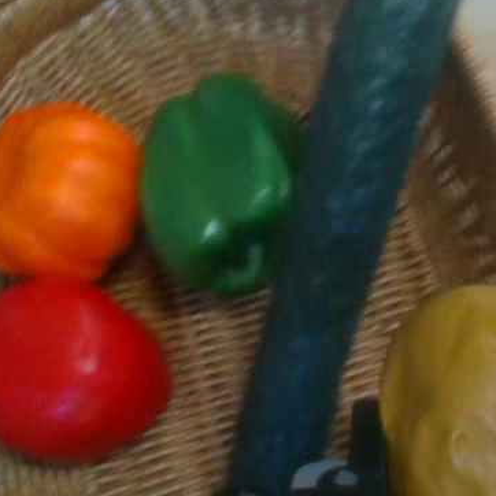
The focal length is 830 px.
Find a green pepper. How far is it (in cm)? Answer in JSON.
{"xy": [217, 178], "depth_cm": 31.6}
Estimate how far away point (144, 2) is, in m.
0.38
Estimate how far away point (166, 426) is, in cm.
35.4
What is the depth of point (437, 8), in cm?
26.1
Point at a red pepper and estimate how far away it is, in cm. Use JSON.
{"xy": [59, 366], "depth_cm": 30.9}
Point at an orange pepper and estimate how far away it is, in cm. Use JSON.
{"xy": [52, 191], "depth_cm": 33.0}
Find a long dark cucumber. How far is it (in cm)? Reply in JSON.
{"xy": [344, 202], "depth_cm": 28.4}
